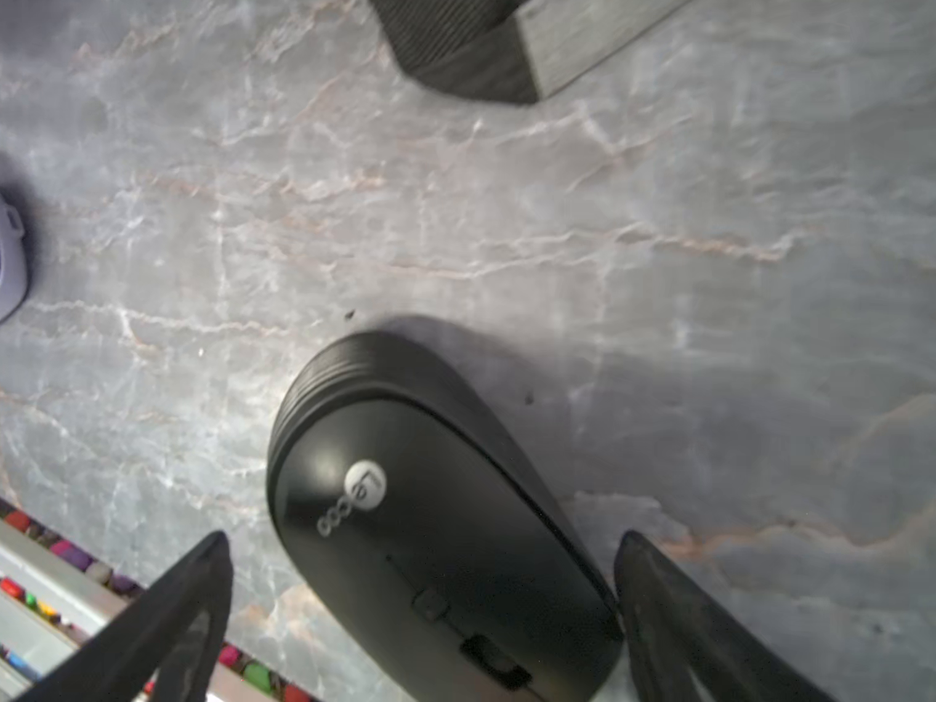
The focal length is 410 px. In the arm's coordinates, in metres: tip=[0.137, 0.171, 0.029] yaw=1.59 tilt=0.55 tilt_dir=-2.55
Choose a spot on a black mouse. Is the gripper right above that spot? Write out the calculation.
Black mouse: at (430, 541)
Going straight down, the gripper lands at: (417, 563)
Offset right in the image ≈ 0.004 m
Offset up in the image ≈ 0.008 m
Image right, in the arm's axes = (cos(yaw), sin(yaw)) = (cos(1.59), sin(1.59)) = (-0.019, 1.000)
Image up, in the arm's axes = (-sin(yaw), cos(yaw)) = (-1.000, -0.019)
Move = offset right · image right + offset up · image up = 0.004 · (-0.019, 1.000) + 0.008 · (-1.000, -0.019) = (-0.008, 0.004) m
New position = tip + move = (0.137, 0.171) + (-0.008, 0.004) = (0.129, 0.175) m
Length of the move = √((-0.008)² + 0.004²) = 0.009 m
Lined up (within 0.02 m)? 0.009 < 0.02, so yes
